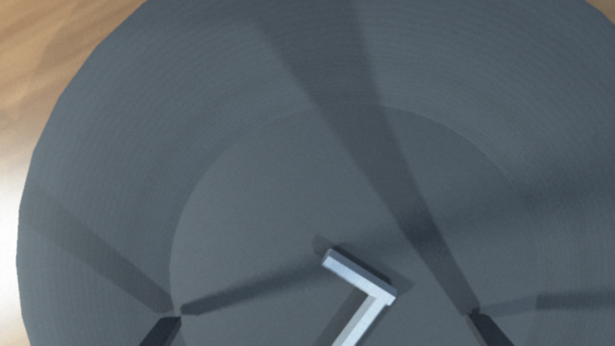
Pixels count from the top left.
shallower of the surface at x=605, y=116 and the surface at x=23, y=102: The surface at x=605, y=116.
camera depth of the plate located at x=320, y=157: 157 millimeters.
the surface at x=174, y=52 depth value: 142 millimeters.
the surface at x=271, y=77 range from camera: 147 millimeters.
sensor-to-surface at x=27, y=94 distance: 161 millimeters.
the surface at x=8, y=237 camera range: 173 millimeters.
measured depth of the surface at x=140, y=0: 153 millimeters.
